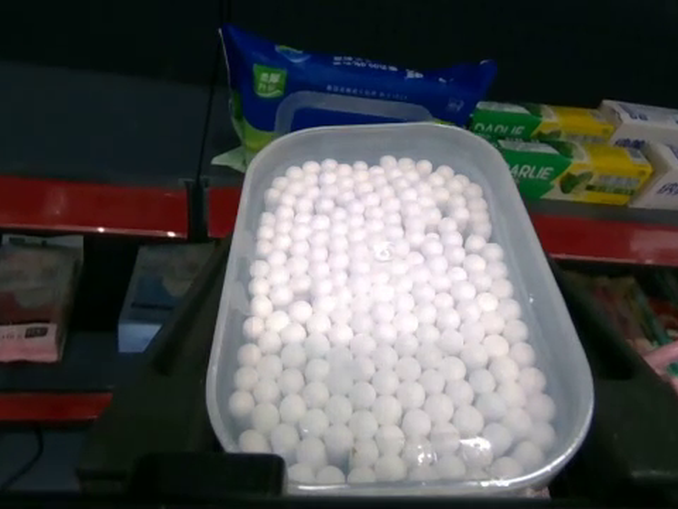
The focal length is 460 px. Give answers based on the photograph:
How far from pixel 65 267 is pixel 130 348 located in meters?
0.173

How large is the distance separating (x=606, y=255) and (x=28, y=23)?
0.606 meters

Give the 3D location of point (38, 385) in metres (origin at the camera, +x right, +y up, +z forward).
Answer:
(-0.423, -0.184, 0.645)

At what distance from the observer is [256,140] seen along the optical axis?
32.5 centimetres

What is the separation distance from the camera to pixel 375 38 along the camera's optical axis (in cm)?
56.4

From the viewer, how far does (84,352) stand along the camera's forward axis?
0.681 m

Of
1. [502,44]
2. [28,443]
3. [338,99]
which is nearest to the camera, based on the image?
[338,99]

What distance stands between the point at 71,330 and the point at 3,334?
0.084 m

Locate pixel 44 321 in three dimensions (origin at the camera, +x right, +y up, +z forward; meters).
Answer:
(-0.428, -0.098, 0.666)

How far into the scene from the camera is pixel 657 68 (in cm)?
64.7

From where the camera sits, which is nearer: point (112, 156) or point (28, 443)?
point (112, 156)

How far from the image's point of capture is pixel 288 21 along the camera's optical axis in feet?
1.785

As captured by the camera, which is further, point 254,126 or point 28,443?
point 28,443

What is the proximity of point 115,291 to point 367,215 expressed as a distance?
727mm

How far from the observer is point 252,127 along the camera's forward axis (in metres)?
0.317

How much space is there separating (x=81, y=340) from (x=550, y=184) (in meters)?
0.667

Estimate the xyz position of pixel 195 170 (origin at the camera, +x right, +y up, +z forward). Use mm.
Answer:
(-114, 67, 366)

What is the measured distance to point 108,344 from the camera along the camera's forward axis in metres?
0.695

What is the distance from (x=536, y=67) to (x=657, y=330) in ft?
1.971

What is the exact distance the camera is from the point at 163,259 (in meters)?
0.745

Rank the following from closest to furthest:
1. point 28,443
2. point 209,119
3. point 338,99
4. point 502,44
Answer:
1. point 338,99
2. point 209,119
3. point 502,44
4. point 28,443

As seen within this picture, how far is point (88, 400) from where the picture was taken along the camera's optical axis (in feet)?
2.158
